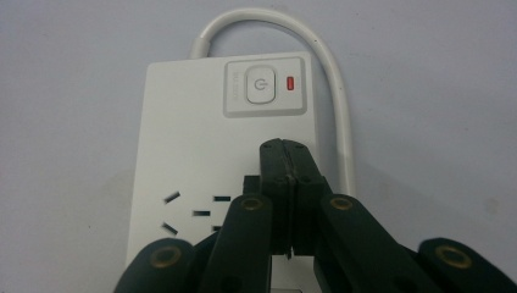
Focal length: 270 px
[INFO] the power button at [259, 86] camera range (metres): 0.12
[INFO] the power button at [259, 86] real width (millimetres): 13
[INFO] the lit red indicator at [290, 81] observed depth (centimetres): 12
